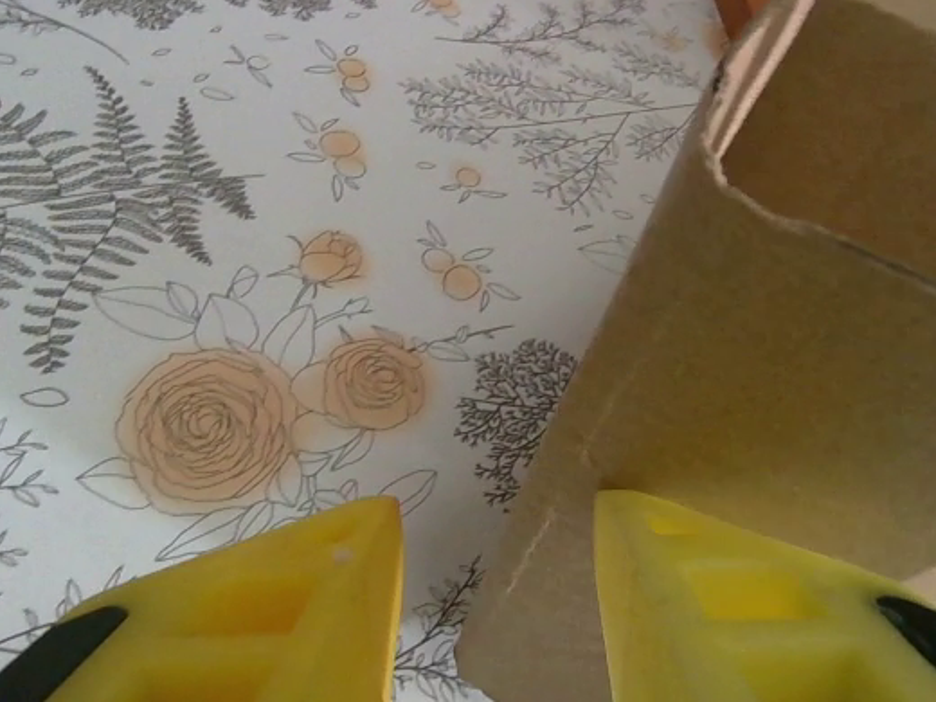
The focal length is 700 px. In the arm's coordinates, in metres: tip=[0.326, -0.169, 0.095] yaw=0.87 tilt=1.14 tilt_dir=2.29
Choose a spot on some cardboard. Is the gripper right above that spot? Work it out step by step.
Cardboard: at (819, 368)
Spot straight below the gripper: (390, 637)
Error right in the image ≈ 0.020 m
Error up in the image ≈ 0.005 m
Image right, in the arm's axes = (cos(yaw), sin(yaw)) = (cos(0.87), sin(0.87)) = (0.645, 0.764)
Image up, in the arm's axes = (-sin(yaw), cos(yaw)) = (-0.764, 0.645)
Move = error right × image right + error up × image up = 0.020 × (0.645, 0.764) + 0.005 × (-0.764, 0.645) = (0.009, 0.019) m
Goal = tip + move = (0.326, -0.169) + (0.009, 0.019) = (0.335, -0.150) m
Length of the move = √(0.009² + 0.019²) = 0.021 m
Lined up (within 0.02 m)? 0.021 ≥ 0.02, so no
